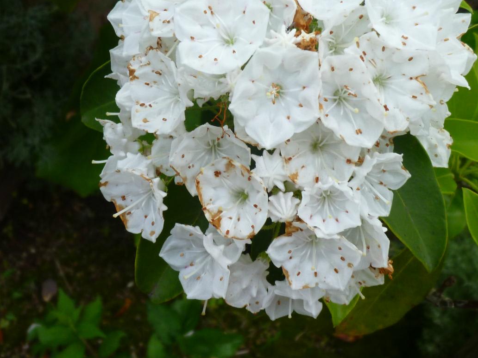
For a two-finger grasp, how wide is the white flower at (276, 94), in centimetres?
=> About 2.4 centimetres.
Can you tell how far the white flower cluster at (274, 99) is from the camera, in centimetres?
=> About 19.4 centimetres.
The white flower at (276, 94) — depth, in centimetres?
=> About 19.4 centimetres.
